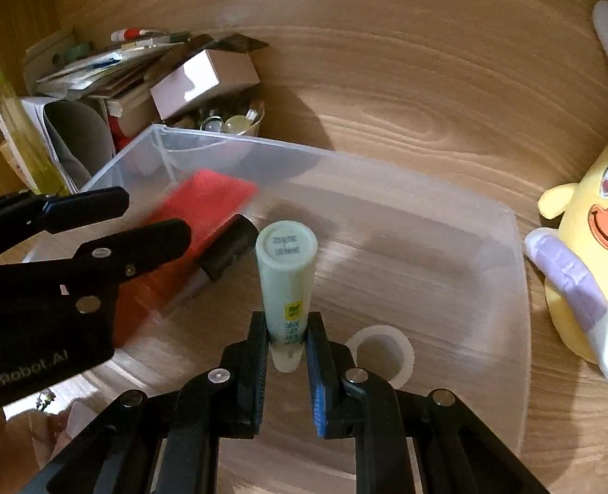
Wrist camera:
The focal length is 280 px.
Question: Give me the range from the camera to point column 201, row 323. Measure in centimeters.
Answer: ~17.0 centimeters.

Question: Point column 403, row 132 — depth? Measure in centimeters.
Answer: ~23.5 centimeters.

Question: Can you estimate how far point column 196, row 139 is from point column 201, row 323? Measure in centimeters.
Answer: ~12.7 centimeters.

Question: Please report the distance between the lens and point column 181, row 154. Measure in centimeters.
Answer: ~19.7 centimeters.

Question: Point column 196, row 139 farther than point column 249, row 371 by? Measure in centimeters.
Answer: ~10.0 centimeters.

